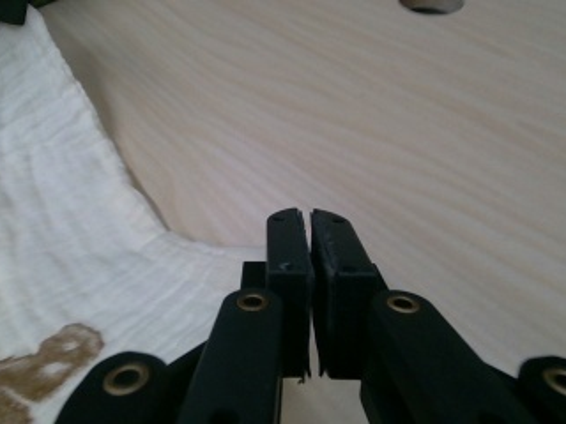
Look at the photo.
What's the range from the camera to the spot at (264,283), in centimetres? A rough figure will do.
approximately 8 cm
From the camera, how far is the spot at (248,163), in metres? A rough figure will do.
approximately 0.21 m
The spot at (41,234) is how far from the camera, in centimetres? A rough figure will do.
approximately 19 cm
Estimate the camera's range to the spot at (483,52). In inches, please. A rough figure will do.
approximately 10 in
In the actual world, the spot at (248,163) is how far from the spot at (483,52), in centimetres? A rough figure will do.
approximately 18 cm
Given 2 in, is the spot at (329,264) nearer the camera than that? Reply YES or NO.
NO
